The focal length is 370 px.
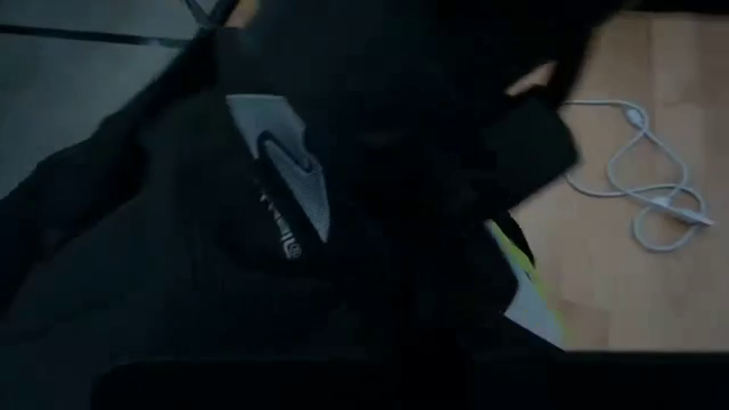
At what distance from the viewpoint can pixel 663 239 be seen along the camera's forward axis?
357 millimetres

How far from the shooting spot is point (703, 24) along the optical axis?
1.489 feet

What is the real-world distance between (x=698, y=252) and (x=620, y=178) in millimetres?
97

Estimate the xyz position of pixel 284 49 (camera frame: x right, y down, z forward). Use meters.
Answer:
(-0.019, -0.037, 0.086)

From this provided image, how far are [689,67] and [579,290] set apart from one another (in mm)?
319

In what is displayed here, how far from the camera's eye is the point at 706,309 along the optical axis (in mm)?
326

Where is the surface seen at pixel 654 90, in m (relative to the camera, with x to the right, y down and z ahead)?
(0.337, -0.139, 0.428)

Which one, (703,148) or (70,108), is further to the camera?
(70,108)

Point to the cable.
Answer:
(644,188)

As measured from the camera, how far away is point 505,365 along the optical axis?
0.148ft

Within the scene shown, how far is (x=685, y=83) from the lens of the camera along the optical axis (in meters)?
0.427

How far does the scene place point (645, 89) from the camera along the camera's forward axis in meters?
0.430

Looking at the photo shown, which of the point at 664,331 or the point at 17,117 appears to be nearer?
the point at 664,331

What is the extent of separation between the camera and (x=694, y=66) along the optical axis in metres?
0.434

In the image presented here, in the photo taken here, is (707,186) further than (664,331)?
Yes

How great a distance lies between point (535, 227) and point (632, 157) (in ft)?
0.458

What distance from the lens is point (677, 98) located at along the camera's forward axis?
0.421 metres

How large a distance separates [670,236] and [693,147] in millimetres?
115
